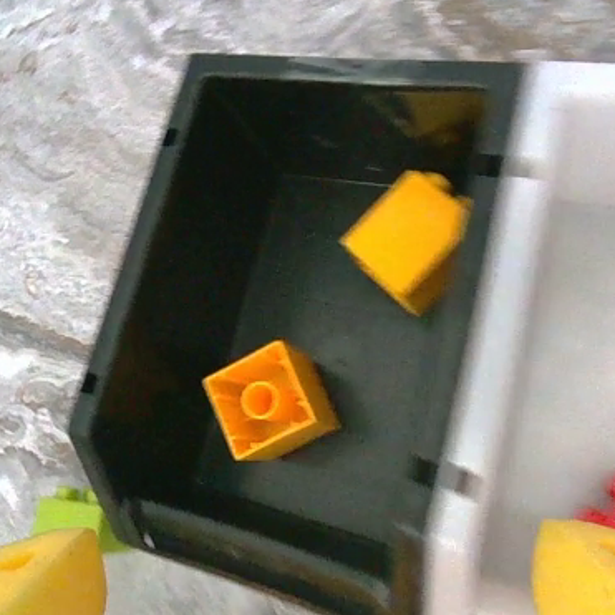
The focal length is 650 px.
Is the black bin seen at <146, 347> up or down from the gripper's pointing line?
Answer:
It's down in the gripper's frame.
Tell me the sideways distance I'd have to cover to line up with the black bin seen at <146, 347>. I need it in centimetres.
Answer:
Maybe 5.8cm left.
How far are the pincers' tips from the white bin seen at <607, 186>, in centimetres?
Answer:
It measures 19.0cm.
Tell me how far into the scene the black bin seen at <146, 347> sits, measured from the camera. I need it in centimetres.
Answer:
I'd say 22.9cm.
